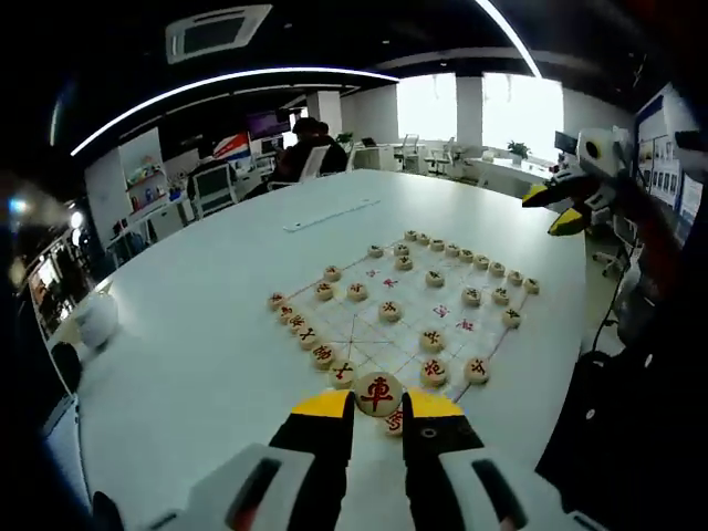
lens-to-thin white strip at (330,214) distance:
58.8 cm.
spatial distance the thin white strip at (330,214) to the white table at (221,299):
36.5 cm.
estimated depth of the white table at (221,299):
32.2 cm.
